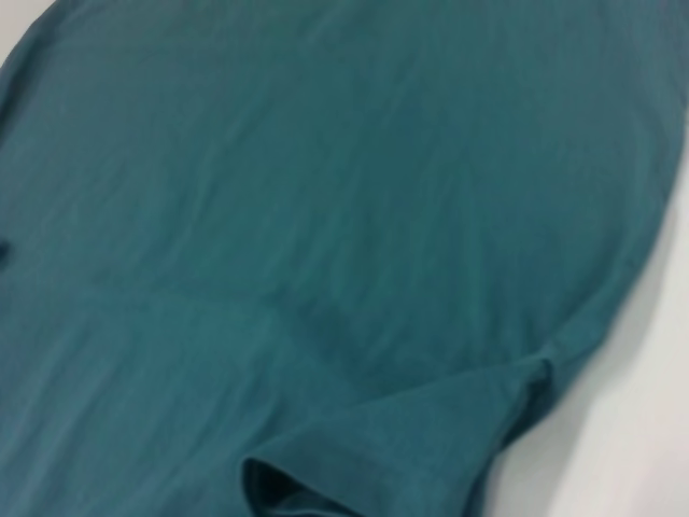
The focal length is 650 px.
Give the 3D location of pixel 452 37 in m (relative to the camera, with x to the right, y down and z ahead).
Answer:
(0.063, -0.138, 0.405)

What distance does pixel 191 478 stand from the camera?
0.29m

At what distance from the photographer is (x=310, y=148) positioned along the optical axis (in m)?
0.39

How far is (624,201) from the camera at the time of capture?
30.6 cm

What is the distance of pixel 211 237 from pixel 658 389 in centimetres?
24.1

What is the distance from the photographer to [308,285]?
33.5cm

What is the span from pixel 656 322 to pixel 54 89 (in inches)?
17.99

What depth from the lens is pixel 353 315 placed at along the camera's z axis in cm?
31.7

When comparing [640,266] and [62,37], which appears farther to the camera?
[62,37]

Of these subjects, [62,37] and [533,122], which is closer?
[533,122]

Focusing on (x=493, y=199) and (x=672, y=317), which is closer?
(x=672, y=317)

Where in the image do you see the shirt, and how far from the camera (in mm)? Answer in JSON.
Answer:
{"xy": [323, 194], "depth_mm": 366}

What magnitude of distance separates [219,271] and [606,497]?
0.718 ft

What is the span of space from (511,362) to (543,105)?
153 millimetres

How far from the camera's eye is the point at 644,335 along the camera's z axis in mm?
272

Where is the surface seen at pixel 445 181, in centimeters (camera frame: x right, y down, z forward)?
(5.0, -4.2, 34.5)

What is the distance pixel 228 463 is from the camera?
0.962 ft

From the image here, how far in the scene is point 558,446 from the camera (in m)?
0.26
